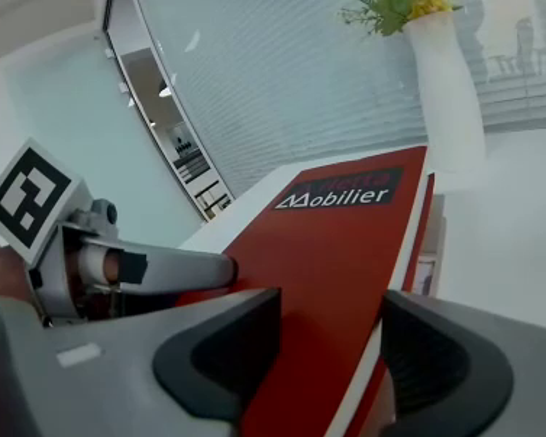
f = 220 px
Operator: Pick the nearer of the point at (304, 375) and the book at pixel (326, 240).
Robot: Should be the point at (304, 375).
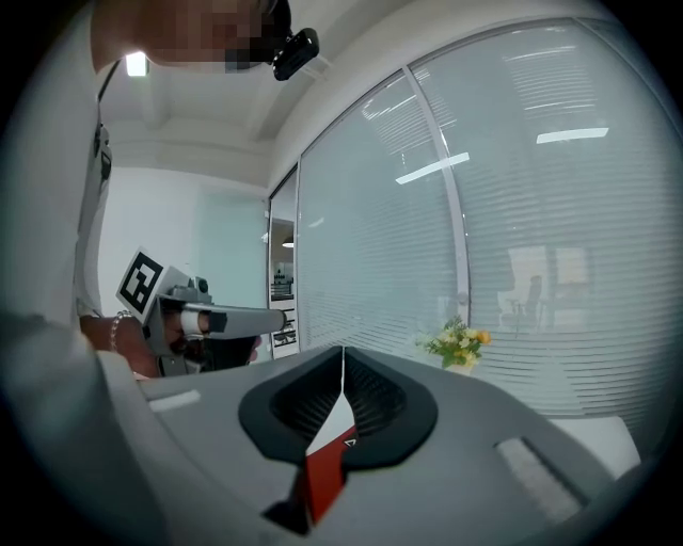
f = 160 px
Operator: Pick the nearer of the point at (409, 127) and the point at (220, 265).
Robot: Should be the point at (409, 127).
